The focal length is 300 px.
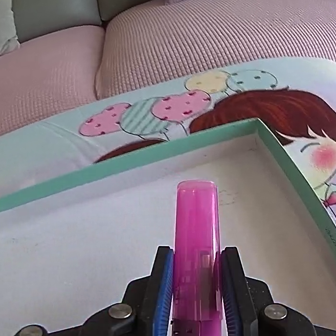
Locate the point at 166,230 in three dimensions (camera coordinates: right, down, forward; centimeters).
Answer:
(-0.1, 4.3, 19.9)

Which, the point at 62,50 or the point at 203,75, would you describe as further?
the point at 62,50

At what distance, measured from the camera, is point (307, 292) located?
0.146 metres

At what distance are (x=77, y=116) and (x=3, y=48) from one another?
550mm

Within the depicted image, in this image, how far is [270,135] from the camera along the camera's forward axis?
202 millimetres

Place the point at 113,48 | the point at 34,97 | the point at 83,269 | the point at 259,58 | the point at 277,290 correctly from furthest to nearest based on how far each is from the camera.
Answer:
1. the point at 113,48
2. the point at 34,97
3. the point at 259,58
4. the point at 83,269
5. the point at 277,290

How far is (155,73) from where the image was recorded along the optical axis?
426mm

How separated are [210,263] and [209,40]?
0.407 m

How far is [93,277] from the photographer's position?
0.606 ft

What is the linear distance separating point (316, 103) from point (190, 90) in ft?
0.458

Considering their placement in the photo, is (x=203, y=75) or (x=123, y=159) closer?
(x=123, y=159)

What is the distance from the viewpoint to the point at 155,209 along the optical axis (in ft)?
0.703

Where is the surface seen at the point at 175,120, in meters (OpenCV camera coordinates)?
(0.007, -0.045, 0.285)

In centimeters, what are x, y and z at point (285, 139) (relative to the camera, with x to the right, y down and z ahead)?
(9.8, -2.5, 23.4)

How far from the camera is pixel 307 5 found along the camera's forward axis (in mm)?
516

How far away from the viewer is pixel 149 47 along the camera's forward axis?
1.530 feet

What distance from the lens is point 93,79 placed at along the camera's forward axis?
1.671 ft

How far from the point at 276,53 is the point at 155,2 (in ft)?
1.539

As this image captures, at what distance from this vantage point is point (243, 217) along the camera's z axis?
0.193m

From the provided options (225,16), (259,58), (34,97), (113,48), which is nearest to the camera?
(259,58)

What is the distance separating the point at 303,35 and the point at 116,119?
344mm

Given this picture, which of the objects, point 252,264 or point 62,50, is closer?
point 252,264

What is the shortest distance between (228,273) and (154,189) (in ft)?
0.452
